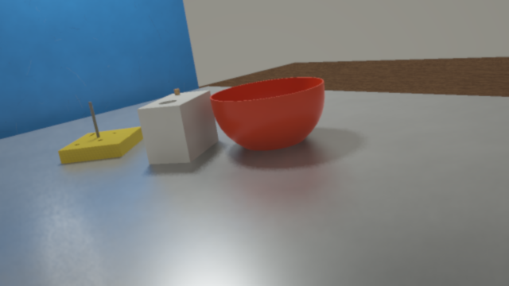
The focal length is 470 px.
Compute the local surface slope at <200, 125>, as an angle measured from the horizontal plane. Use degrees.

90

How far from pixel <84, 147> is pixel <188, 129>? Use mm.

162

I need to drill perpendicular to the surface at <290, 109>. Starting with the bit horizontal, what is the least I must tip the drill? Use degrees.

5

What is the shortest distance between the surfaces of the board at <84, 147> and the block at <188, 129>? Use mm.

61

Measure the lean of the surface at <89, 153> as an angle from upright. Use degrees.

0

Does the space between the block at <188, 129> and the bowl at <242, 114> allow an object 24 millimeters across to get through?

no

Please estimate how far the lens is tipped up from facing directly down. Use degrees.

75

